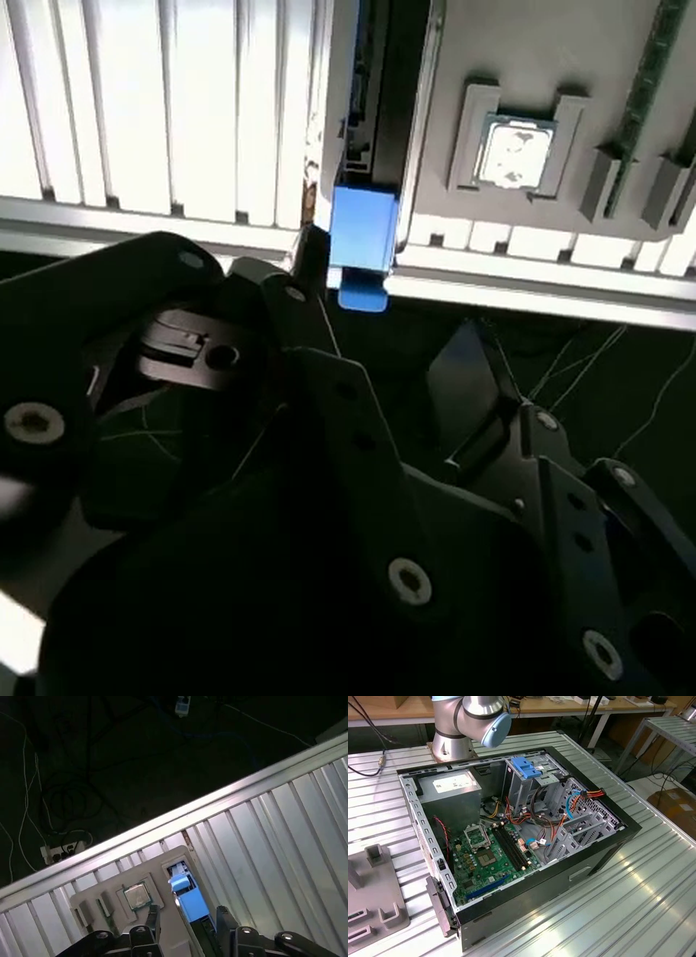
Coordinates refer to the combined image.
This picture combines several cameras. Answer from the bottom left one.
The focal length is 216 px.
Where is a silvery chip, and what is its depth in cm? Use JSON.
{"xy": [137, 897], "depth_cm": 33.2}
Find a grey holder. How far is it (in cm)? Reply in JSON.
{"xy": [97, 903], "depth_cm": 31.7}
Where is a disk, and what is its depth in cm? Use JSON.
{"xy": [188, 902], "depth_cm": 19.6}
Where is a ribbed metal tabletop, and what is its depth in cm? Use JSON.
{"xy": [272, 838], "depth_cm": 36.1}
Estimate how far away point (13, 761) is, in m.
1.201
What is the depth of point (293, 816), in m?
0.363
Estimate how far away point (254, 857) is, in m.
0.359
